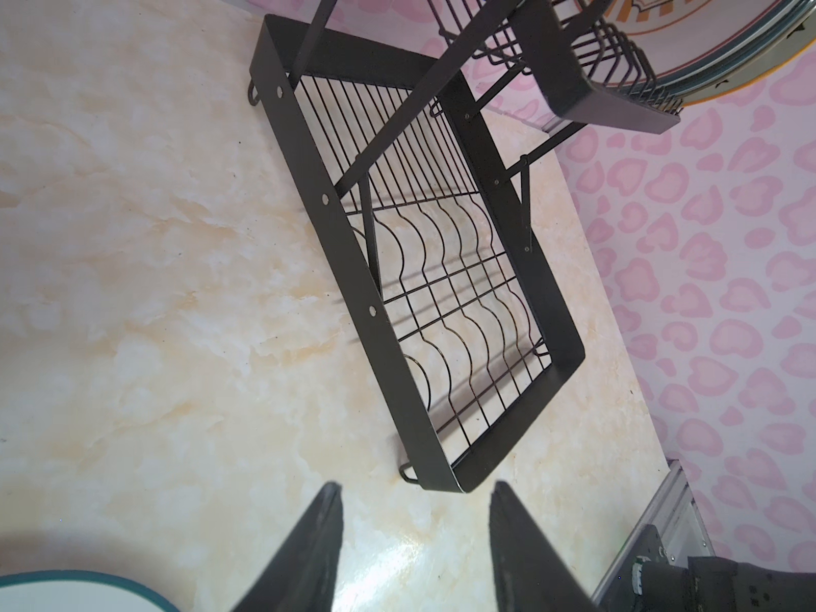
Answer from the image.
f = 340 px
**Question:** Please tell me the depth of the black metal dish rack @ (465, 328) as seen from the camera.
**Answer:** 42 centimeters

